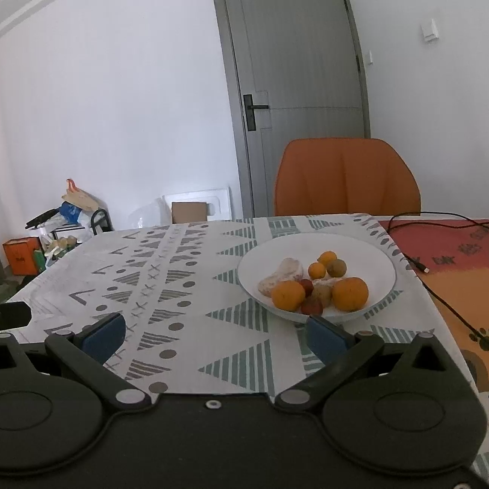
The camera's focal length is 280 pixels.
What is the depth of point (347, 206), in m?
0.79
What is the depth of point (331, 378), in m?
0.06
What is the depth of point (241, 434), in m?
0.04
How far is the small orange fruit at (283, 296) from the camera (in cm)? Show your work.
Real size ≈ 3.8 cm
Endpoints: (271, 296), (305, 296)
Size in pixels = 305 - 271 = 34 px
Depth = focal length * real size / size in pixels = 280 * 3.8 / 34 = 31.3 cm
